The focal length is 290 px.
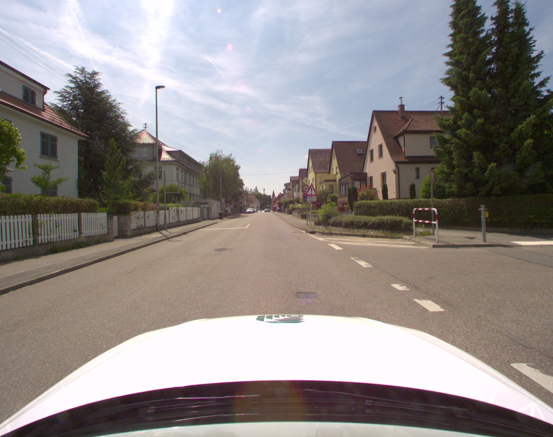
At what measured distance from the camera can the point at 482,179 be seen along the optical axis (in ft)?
45.3

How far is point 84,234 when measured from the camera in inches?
487

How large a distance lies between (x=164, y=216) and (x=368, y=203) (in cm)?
1504

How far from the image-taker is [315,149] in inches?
2416

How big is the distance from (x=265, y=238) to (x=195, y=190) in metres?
43.6

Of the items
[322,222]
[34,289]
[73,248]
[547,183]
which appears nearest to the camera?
[34,289]

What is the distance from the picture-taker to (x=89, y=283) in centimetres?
636

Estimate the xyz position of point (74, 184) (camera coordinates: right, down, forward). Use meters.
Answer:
(-14.40, -2.43, 20.36)

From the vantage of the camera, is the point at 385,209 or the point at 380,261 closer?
the point at 380,261

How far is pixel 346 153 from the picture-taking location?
4412cm

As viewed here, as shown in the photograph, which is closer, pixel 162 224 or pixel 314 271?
pixel 314 271

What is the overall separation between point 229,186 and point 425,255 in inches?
1704

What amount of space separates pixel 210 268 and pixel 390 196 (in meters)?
18.5

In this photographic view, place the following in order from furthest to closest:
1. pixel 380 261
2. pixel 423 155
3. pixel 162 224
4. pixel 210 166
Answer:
pixel 210 166 → pixel 423 155 → pixel 162 224 → pixel 380 261

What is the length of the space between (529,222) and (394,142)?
1487cm

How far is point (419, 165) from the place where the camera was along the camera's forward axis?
25.2 metres

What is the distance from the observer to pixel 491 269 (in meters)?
6.50

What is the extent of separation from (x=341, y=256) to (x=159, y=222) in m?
15.9

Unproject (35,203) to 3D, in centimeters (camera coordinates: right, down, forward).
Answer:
(-848, -52, 1012)

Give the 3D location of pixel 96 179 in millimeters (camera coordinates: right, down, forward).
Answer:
(-14492, -3108, 23076)

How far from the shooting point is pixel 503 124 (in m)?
13.3

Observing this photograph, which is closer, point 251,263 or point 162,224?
point 251,263

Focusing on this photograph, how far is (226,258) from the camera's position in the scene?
27.9 ft
